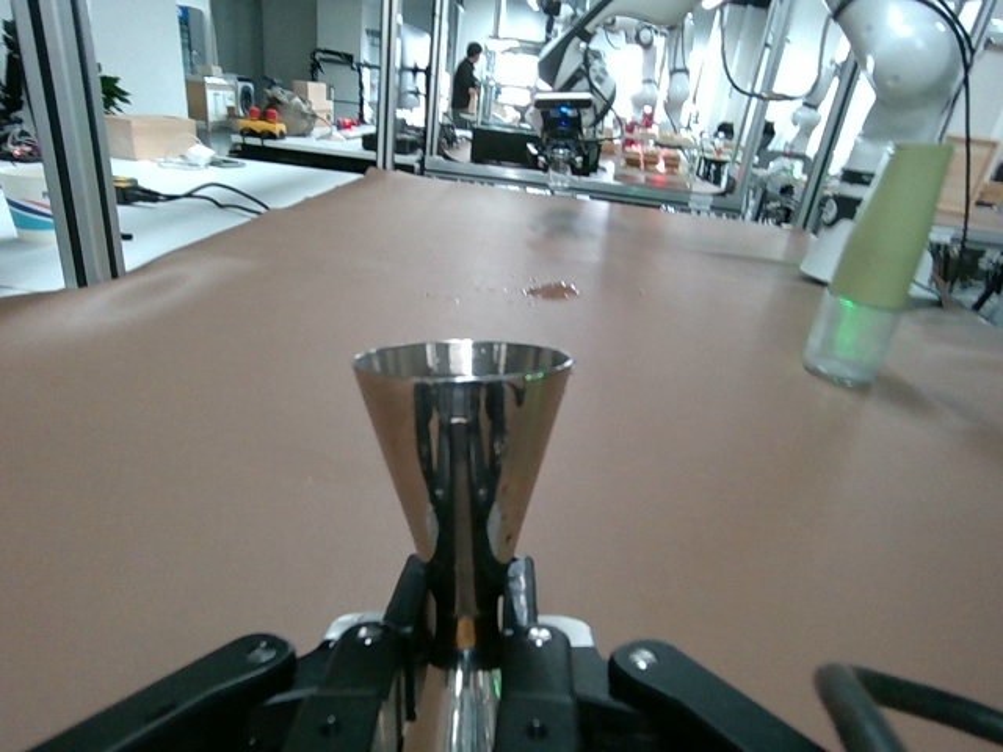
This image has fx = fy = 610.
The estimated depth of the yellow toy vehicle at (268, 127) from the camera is 88.0 inches.
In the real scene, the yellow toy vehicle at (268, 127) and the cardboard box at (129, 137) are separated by 34.3 inches, point to point.
